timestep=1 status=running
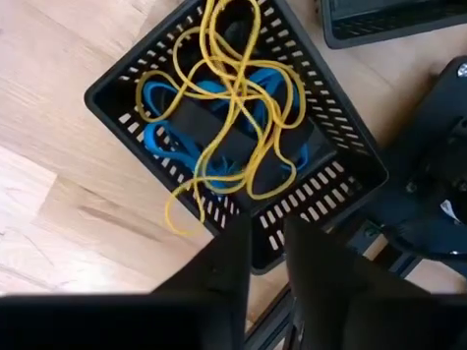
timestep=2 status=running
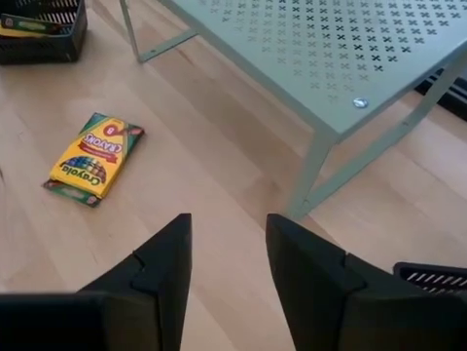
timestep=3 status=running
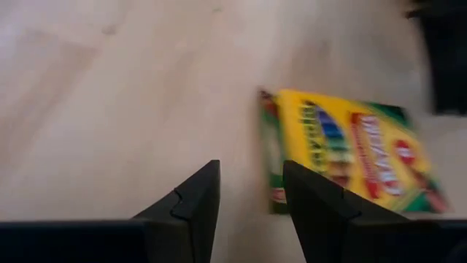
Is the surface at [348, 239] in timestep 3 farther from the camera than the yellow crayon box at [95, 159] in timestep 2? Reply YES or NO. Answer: NO
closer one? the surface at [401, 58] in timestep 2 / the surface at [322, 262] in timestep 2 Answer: surface at [322, 262] in timestep 2
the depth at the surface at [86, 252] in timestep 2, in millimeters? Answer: 306
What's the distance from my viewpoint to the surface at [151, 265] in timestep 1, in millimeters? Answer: 268
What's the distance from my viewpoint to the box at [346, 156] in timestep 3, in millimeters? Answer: 131
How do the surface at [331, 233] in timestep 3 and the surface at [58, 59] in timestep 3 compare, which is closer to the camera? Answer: surface at [331, 233] in timestep 3
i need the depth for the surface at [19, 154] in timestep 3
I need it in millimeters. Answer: 95
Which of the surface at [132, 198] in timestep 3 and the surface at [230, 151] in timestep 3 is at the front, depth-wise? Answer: surface at [132, 198] in timestep 3
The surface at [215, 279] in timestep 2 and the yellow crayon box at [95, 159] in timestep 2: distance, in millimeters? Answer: 187
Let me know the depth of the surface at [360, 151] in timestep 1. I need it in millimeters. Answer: 204
